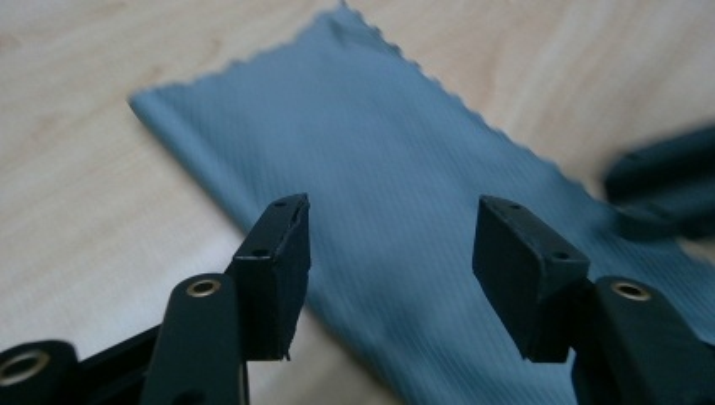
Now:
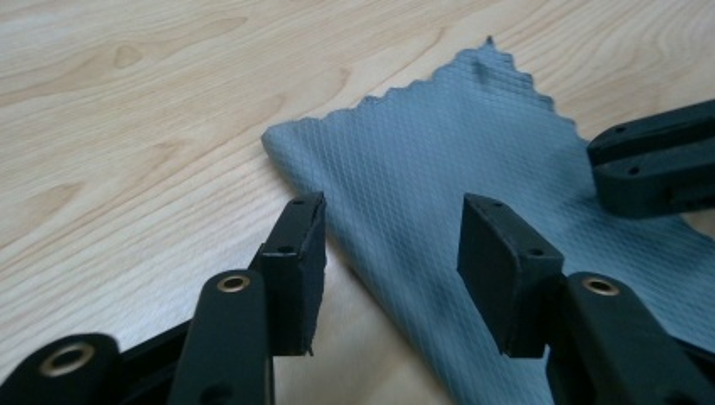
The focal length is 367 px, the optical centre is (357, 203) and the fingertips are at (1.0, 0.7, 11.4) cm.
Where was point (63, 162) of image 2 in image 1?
out of view
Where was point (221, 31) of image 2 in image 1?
[102, 16]
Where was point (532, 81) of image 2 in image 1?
[379, 32]
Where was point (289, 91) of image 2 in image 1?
[164, 65]
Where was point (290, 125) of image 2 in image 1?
[156, 90]
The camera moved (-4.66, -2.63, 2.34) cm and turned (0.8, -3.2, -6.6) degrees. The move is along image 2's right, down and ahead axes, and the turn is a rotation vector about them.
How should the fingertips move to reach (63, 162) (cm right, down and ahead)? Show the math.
Same point in image 1: out of view, so can't triangulate
Depth by eye ~ 13.2 cm
Right of the camera = (x - centre x) * depth / focal length = (63 - 357) * 13.2 / 367 = -10.6 cm
Down from the camera = (y - centre y) * depth / focal length = (162 - 203) * 13.2 / 367 = -1.5 cm
Offset = (right, down, depth) - fingertips = (-10.6, -1.5, 13.2) - (1.0, 0.7, 11.4) = (-11.6, -2.2, 1.8) cm
Between the fingers? no
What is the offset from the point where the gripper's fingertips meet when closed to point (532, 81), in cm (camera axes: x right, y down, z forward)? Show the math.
Same point in image 1: (379, 32)
Lens distortion: small
Without the rotation = (379, 32) rotated by (-0.8, 3.2, 6.6) degrees = (419, 42)
Disparity in x = 419 - 532 = -113 px
Pixels from centre = 419 - 357 = 62 px
Depth = (focal length * move right - pixels from centre * move ahead) / disparity = (367 * (-4.66) - 62 * 2.34) / (-113) = (-1710.22 - 145.08) / (-113) = -1855.3 / (-113) = 16.4 cm
Right of the camera = (x - centre x) * depth / focal length = (532 - 357) * 16.4 / 367 = 7.8 cm
Down from the camera = (y - centre y) * depth / focal length = (81 - 203) * 16.4 / 367 = -5.5 cm
Offset = (right, down, depth) - fingertips = (7.8, -5.5, 16.4) - (1.0, 0.7, 11.4) = (6.8, -6.2, 5.0) cm
Between the fingers? no
